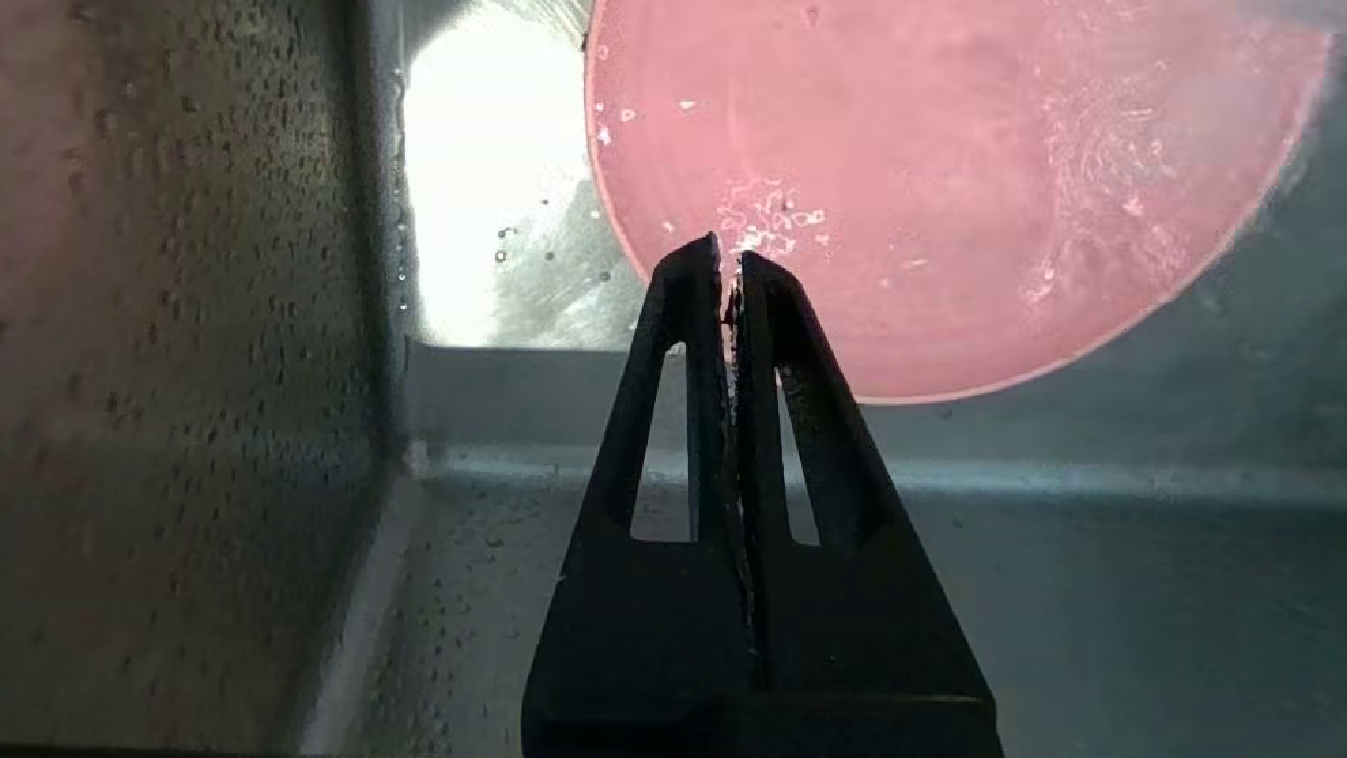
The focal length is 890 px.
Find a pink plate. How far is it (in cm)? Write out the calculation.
Pixel: (943, 90)
Opposite edges: (588, 108), (1312, 108)
Size in pixels = 1312 - 588 = 724 px
Actual size ~ 19.7 cm
Distance from the camera = focal length * actual size / size in pixels = 890 * 19.7 / 724 = 24.2 cm
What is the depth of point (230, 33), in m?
0.171
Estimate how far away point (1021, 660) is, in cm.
27.4
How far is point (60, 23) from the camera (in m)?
0.120
